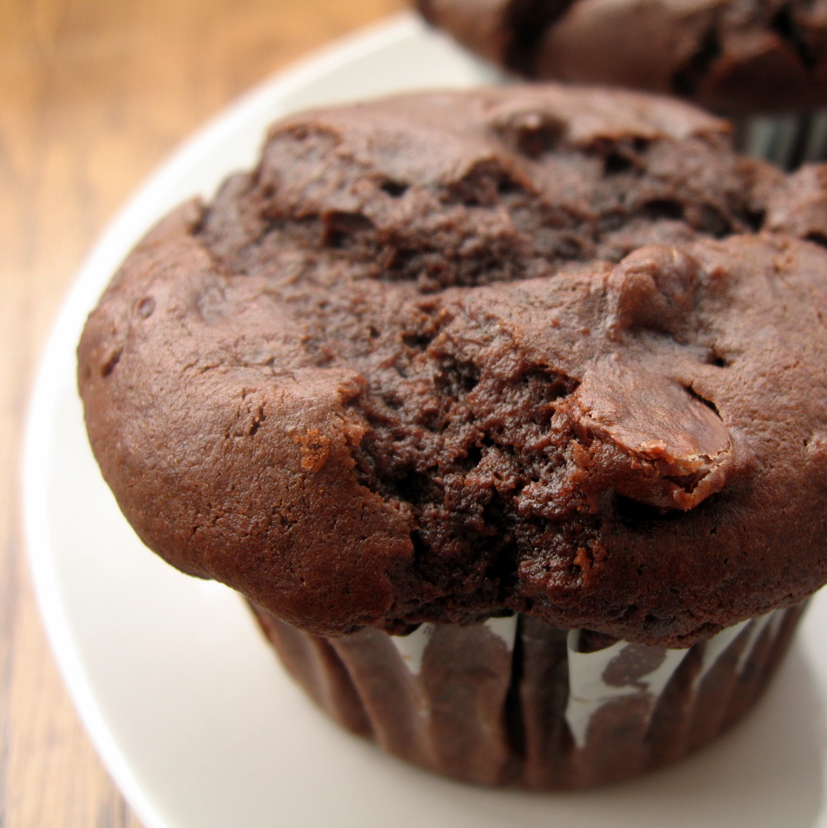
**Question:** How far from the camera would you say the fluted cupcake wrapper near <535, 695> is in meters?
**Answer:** 0.171 m

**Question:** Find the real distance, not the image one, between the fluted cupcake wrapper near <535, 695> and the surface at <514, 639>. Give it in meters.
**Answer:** 0.010 m

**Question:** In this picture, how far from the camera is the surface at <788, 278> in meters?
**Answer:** 0.167 m

